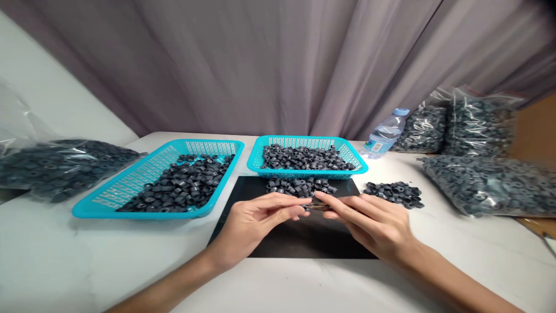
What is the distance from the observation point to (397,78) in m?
0.366

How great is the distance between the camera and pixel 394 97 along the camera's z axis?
0.406 m

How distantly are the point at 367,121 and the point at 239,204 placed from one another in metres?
0.529

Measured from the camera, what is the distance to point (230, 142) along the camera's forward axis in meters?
0.429

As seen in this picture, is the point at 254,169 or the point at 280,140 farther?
the point at 280,140

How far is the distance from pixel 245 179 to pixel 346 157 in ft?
0.943

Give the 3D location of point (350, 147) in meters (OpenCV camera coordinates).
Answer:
(0.210, -0.036, 0.404)

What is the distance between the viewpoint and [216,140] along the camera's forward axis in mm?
431

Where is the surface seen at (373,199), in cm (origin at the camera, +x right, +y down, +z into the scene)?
(12.5, 7.5, 17.7)

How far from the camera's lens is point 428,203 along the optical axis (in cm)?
29.7

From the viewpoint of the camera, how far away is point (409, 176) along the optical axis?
0.375 metres

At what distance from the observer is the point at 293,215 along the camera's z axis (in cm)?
18.6

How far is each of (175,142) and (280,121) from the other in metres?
0.327

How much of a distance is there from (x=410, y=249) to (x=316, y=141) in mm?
373

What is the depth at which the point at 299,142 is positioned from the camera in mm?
462

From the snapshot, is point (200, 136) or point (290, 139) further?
point (200, 136)

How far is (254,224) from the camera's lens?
0.567 feet

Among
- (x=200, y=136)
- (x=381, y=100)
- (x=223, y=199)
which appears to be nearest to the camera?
(x=223, y=199)

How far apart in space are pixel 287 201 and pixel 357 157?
0.268 metres

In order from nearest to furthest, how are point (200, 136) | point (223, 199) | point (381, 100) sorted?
point (223, 199)
point (381, 100)
point (200, 136)

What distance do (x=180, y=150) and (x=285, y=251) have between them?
0.423 m

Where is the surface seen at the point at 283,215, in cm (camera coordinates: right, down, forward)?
(0.7, 10.1, 18.3)
